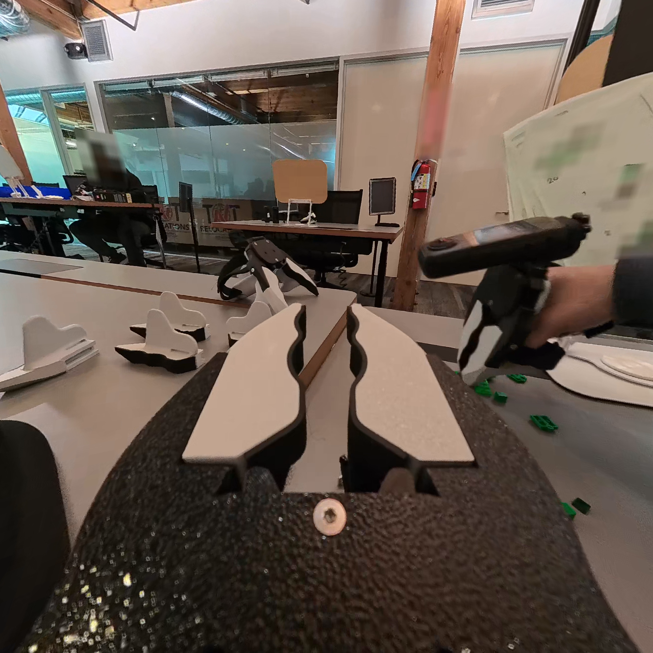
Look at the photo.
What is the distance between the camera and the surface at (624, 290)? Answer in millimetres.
216
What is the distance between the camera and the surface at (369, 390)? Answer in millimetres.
81
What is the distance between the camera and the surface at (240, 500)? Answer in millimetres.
52
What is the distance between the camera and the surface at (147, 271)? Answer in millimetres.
669
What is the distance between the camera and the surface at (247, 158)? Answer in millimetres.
3846
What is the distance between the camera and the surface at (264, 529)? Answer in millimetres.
48
